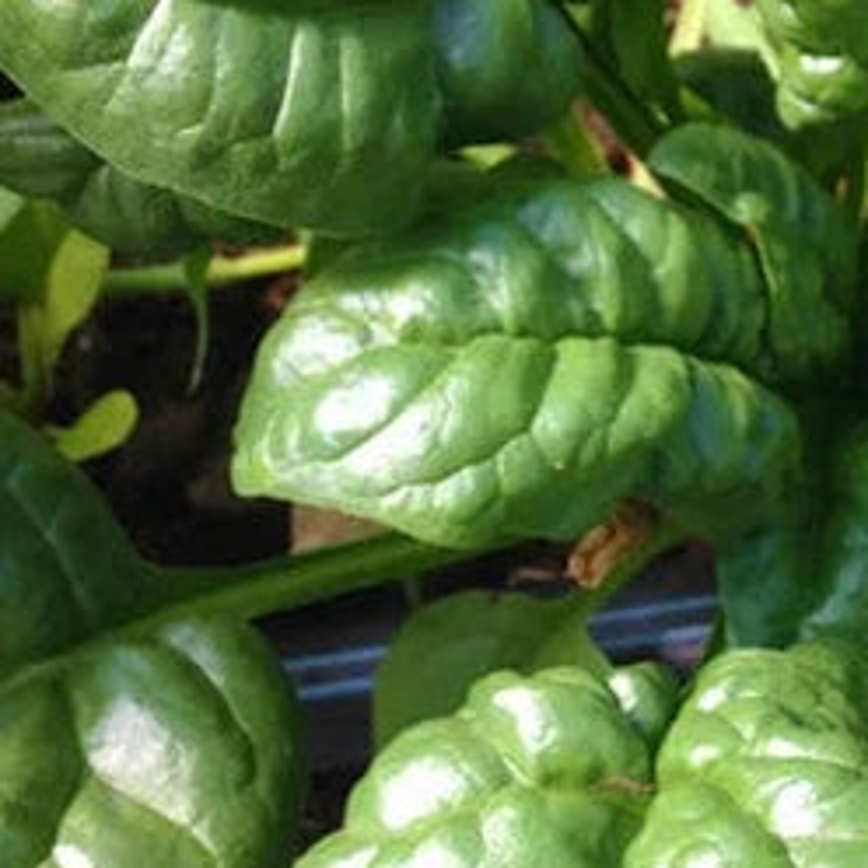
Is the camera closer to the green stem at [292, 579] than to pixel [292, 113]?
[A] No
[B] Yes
[A]
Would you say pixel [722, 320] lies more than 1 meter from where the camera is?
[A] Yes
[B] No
[B]
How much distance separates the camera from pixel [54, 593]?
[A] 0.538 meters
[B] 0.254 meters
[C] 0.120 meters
[A]
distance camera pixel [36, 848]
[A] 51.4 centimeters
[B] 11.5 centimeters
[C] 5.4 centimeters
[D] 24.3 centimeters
[A]
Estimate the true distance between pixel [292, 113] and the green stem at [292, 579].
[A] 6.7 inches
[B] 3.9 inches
[B]
